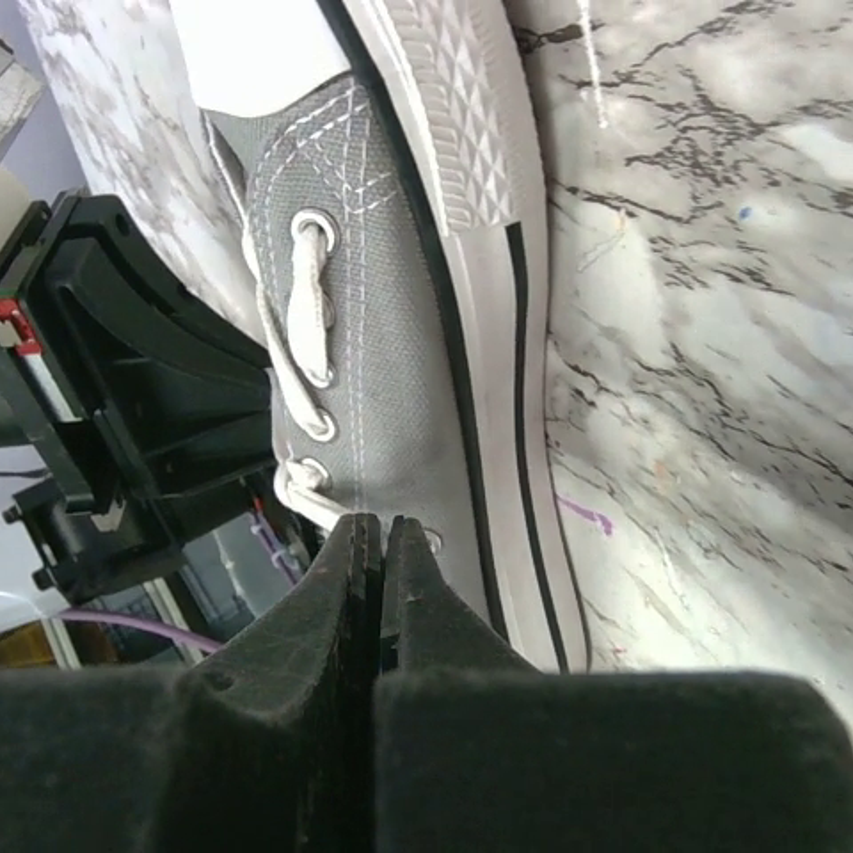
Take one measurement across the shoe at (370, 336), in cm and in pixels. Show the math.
Actual span ~ 5.9 cm
Endpoints: (270, 358), (546, 298)
Span in the image = sqrt((546 - 270)**2 + (358 - 298)**2) = 282 px
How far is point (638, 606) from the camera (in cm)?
19.2
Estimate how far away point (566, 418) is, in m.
0.180
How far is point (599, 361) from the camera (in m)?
0.160
